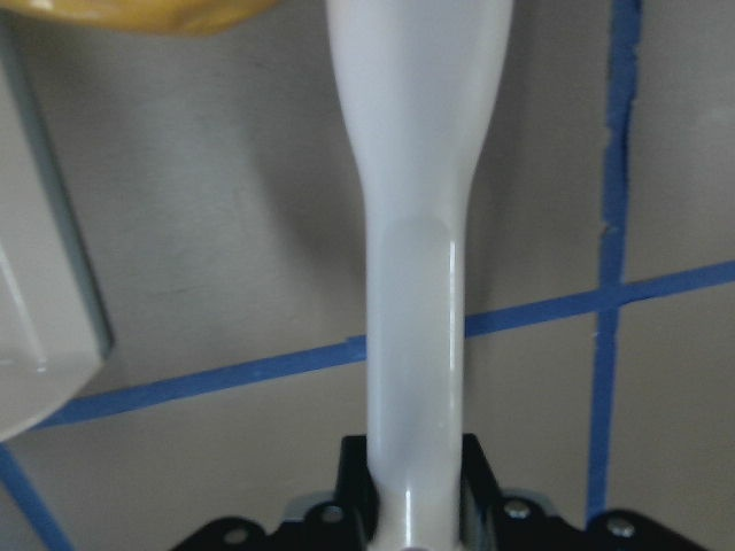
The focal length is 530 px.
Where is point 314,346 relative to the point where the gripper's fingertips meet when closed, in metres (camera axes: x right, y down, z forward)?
(-0.033, -0.032, 0.040)

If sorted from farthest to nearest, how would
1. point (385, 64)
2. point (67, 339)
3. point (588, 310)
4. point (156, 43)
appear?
1. point (588, 310)
2. point (67, 339)
3. point (156, 43)
4. point (385, 64)

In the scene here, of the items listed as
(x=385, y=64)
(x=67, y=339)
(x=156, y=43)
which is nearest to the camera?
(x=385, y=64)

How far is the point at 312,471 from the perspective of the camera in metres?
0.228

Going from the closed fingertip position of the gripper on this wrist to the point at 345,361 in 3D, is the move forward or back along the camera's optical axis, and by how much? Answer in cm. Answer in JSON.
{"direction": "forward", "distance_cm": 4.5}

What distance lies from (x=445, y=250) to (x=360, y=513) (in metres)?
0.063

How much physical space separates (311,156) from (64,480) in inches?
6.54

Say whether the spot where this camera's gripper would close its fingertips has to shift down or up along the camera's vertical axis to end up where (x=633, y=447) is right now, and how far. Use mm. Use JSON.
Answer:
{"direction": "down", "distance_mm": 24}

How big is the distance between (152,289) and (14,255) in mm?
42

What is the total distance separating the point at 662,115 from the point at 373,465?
149 mm

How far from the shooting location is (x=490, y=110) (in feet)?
0.418

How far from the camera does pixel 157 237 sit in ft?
0.560

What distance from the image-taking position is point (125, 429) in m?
0.205

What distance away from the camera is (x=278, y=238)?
0.582 ft

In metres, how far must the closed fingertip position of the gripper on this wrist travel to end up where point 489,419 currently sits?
0.082

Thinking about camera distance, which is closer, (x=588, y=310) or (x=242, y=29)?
(x=242, y=29)

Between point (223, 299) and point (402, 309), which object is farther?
point (223, 299)

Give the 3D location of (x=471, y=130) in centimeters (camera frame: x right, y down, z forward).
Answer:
(2.2, -3.3, 12.2)

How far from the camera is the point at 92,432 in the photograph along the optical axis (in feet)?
0.669

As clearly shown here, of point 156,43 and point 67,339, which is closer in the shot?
point 156,43

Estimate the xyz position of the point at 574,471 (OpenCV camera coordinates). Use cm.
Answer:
(9.6, 9.6, 25.4)

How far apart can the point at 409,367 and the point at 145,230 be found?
0.098 meters

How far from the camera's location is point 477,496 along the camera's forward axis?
12.4 centimetres

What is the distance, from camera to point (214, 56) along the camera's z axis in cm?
14.9

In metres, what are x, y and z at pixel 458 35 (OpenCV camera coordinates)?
(0.018, -0.050, 0.112)

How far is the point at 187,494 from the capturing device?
0.224 meters

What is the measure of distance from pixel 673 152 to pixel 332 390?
0.504ft
